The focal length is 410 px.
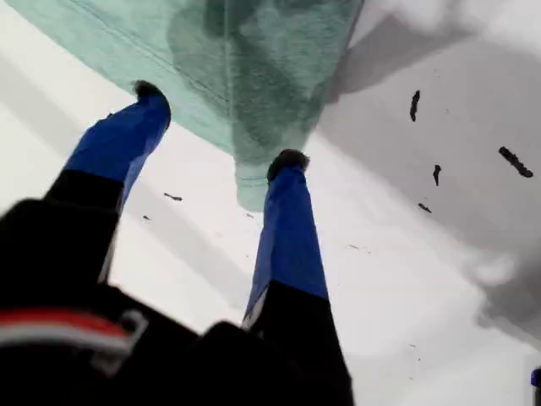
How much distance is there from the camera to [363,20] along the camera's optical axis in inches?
6.03

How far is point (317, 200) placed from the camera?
20.9cm

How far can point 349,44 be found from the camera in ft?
0.523

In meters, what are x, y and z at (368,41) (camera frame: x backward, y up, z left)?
(-0.156, 0.061, -0.037)

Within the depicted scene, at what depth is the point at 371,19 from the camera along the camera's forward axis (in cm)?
15.2

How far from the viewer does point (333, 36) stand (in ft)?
0.504

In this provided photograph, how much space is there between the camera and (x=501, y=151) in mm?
162

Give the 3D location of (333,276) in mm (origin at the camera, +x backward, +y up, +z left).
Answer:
(-237, -42, -37)

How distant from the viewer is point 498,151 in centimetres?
16.3

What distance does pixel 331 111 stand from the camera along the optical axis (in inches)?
7.02

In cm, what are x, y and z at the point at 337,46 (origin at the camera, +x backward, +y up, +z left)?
(-15.6, 5.9, -2.6)

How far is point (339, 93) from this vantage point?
173mm
